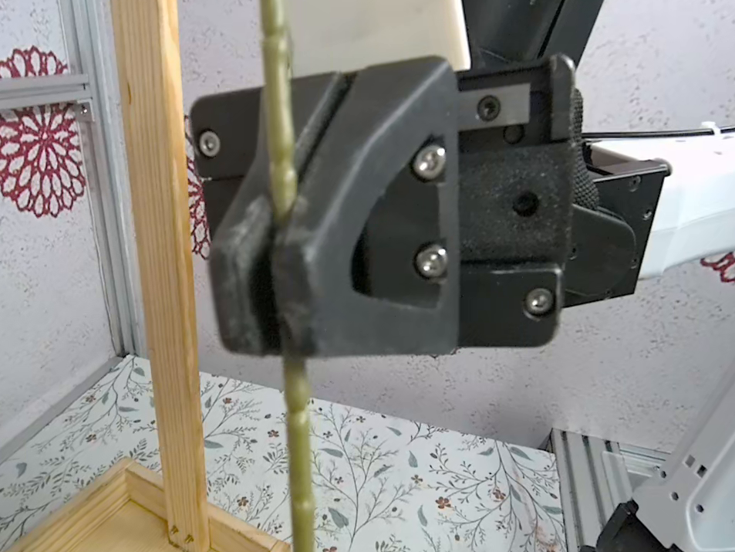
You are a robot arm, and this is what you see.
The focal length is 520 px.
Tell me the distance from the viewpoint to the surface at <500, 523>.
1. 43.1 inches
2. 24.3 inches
2. 24.3 inches
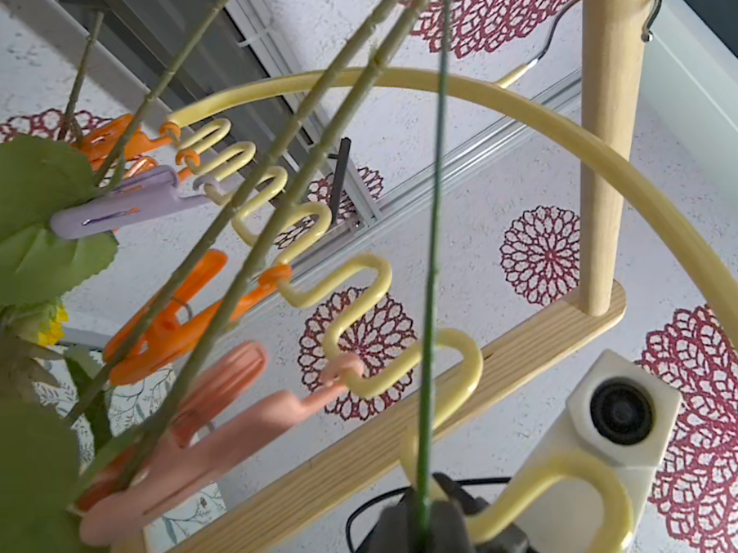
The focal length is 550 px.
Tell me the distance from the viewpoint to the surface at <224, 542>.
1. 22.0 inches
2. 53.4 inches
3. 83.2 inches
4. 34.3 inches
1. 22.0 inches
